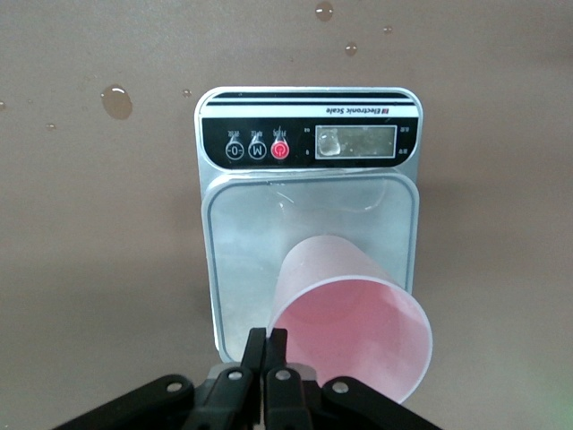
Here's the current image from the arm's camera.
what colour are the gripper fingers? The gripper fingers are black.
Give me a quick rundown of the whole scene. A silver electronic scale sits on a brownish-grey surface with a few water droplets on it. A pink cup is tipped over on the scale with its open end facing the camera. The gripper's black jaws are at the bottom of the view, by the cup's rim.
distance camera the pink cup at (349,331)
Use cm. Return JSON. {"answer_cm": 21.9}
How far from the camera would you say the surface at (315,349) is, in cm? Return JSON. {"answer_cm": 20.7}
More than 45 centimetres between the camera and the surface at (19,285)? Return JSON. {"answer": false}
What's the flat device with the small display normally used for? Weighing things.
